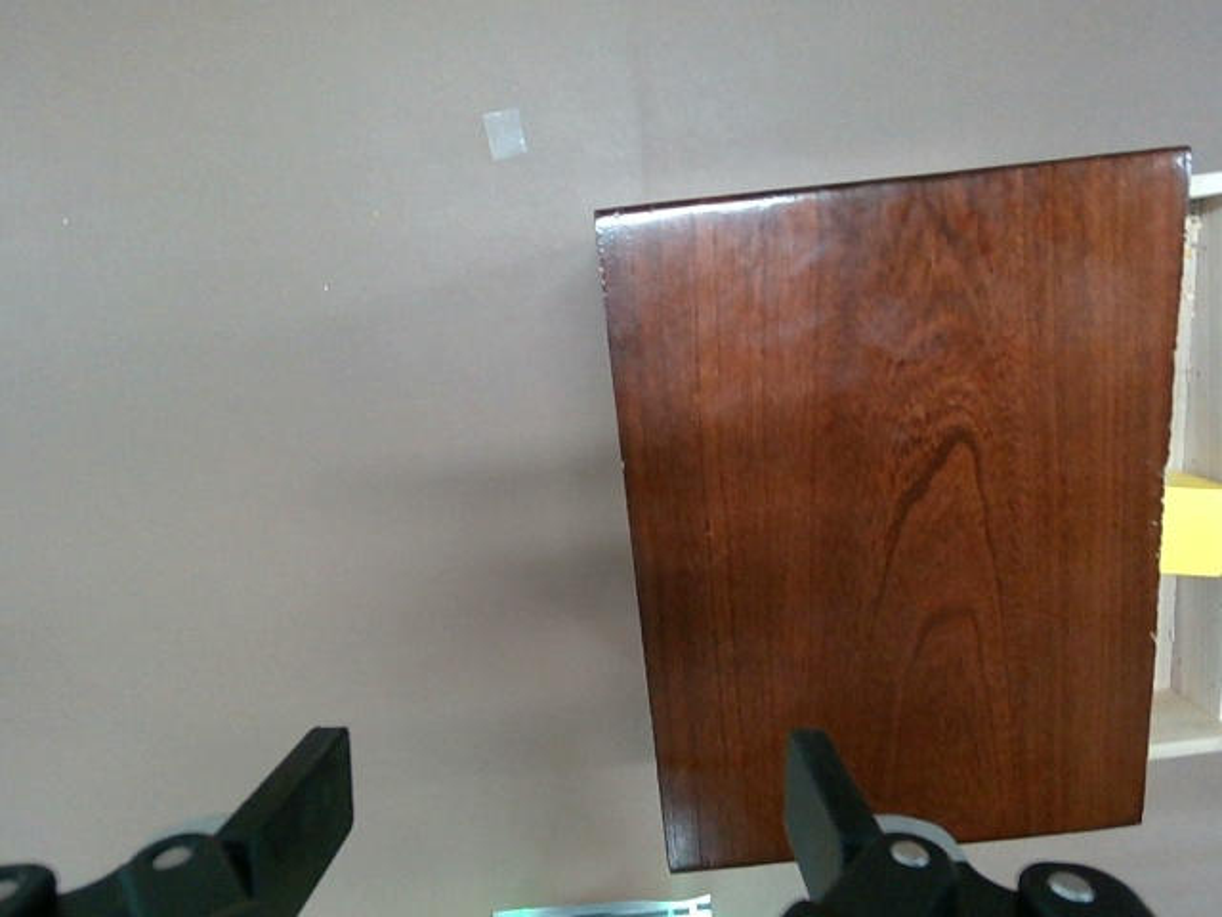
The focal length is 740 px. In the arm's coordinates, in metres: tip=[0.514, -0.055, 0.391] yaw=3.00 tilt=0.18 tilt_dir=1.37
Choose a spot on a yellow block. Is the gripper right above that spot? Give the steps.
Yellow block: pixel (1190, 497)
Spot straight below the gripper: (607, 410)
Offset right in the picture ~ 0.309 m
Offset up in the picture ~ -0.020 m
Picture right, in the arm's axes = (cos(yaw), sin(yaw)) = (cos(3.00), sin(3.00)) = (-0.990, 0.141)
Picture up, in the arm's axes = (-sin(yaw), cos(yaw)) = (-0.141, -0.990)
Move = offset right * picture right + offset up * picture up = 0.309 * (-0.990, 0.141) + (-0.020) * (-0.141, -0.990) = (-0.303, 0.063) m
Goal = tip + move = (0.514, -0.055) + (-0.303, 0.063) = (0.211, 0.008) m
Distance to move = sqrt((-0.303)**2 + 0.063**2) = 0.309 m
Lined up (within 0.02 m)? 0.309 >= 0.02, so no
